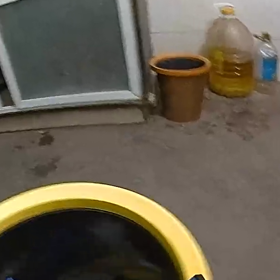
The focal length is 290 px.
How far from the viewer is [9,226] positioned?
28.2 centimetres

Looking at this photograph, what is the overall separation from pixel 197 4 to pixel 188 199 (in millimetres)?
1146

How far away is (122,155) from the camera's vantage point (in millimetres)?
1158

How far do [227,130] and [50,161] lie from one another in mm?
794

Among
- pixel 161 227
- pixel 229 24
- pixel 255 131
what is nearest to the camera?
pixel 161 227

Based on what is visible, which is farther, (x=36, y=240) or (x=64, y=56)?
(x=64, y=56)

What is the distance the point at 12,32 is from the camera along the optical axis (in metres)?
1.107

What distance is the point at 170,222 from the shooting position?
0.250 meters

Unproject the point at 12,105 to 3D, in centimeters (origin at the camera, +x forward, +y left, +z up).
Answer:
(133.2, 62.7, 19.4)

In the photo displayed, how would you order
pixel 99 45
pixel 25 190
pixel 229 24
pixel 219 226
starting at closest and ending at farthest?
pixel 219 226, pixel 25 190, pixel 99 45, pixel 229 24

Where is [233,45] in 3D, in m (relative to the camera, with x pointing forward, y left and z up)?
(1.403, -0.497, 0.516)

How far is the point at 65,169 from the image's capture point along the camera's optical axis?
3.660 ft

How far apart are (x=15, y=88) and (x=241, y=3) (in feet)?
4.284

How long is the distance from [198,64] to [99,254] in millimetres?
1182

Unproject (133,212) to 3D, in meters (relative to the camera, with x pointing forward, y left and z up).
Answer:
(0.272, 0.006, -0.070)

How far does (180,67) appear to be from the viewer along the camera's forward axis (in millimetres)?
1384

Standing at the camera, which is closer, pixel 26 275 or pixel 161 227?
pixel 161 227

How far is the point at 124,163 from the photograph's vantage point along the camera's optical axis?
3.654ft

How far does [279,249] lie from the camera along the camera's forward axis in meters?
0.737

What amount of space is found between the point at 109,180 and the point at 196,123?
0.523m

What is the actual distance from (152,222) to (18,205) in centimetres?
15.1

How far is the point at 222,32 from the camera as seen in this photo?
1.409m
